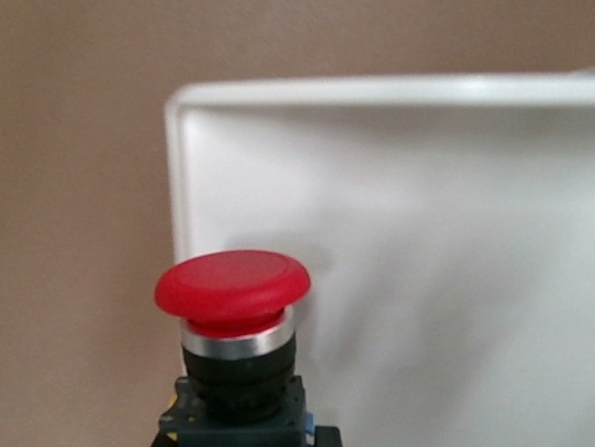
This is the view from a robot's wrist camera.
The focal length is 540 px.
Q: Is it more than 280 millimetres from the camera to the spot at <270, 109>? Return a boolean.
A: false
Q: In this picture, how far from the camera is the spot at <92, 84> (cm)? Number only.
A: 31.1
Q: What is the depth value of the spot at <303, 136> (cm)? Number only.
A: 16.8
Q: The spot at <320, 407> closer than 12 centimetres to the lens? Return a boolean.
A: false
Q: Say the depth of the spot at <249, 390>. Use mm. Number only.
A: 130
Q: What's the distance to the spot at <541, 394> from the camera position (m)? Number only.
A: 0.188
